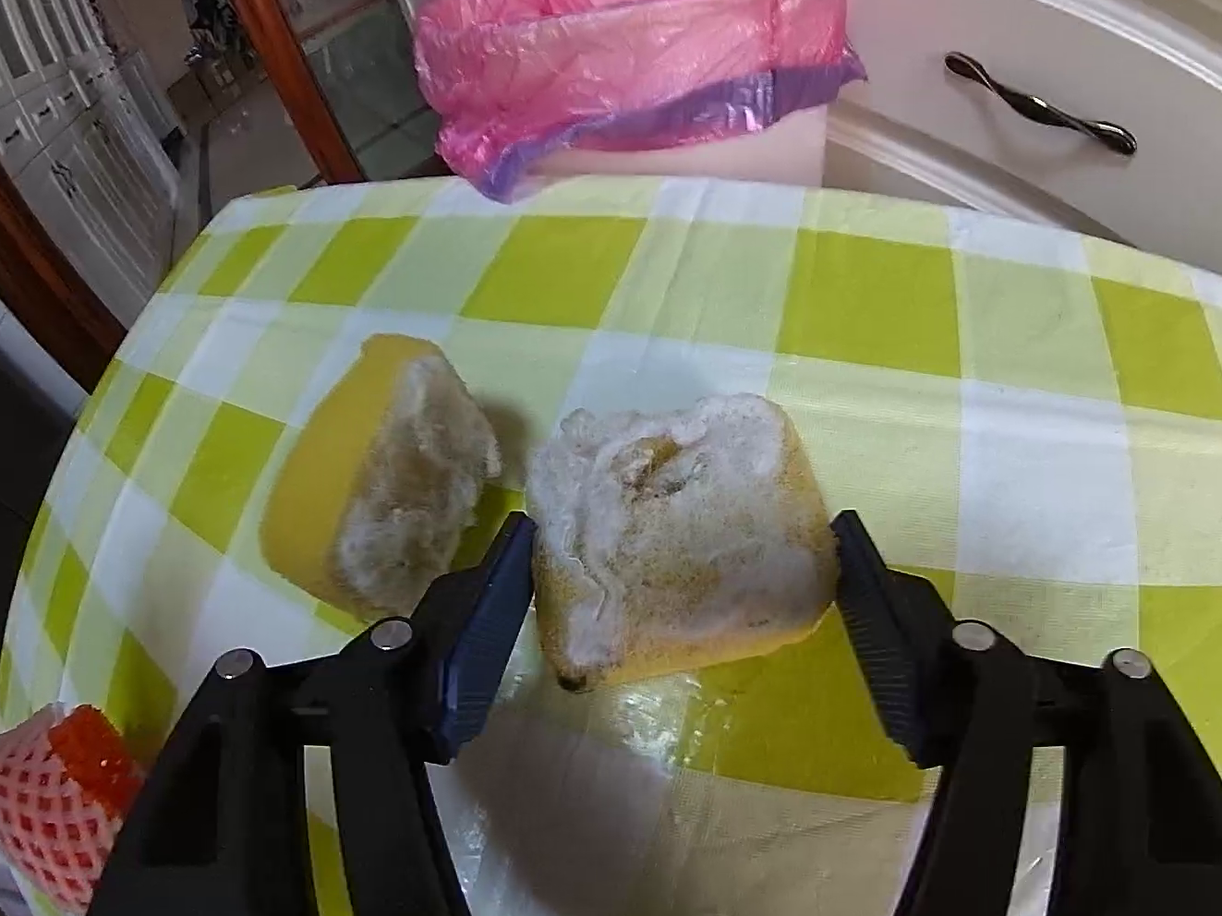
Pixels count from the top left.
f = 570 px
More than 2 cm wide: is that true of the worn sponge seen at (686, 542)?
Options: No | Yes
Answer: Yes
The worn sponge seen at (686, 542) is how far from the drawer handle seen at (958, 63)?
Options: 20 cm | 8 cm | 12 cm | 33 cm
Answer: 33 cm
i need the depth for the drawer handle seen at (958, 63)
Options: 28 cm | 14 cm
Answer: 28 cm
